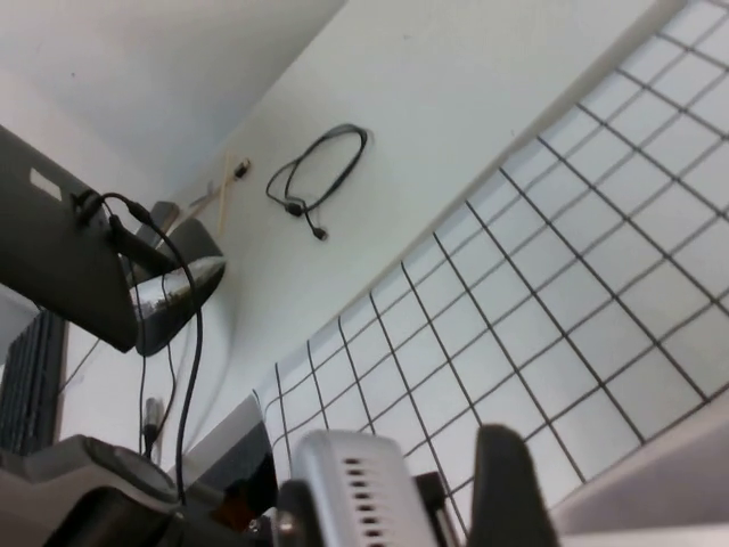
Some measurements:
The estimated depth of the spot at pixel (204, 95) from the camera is 123 centimeters.
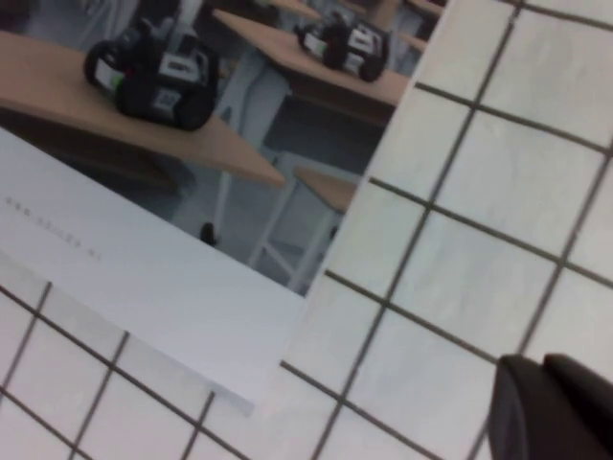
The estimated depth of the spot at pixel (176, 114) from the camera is 25 centimeters.
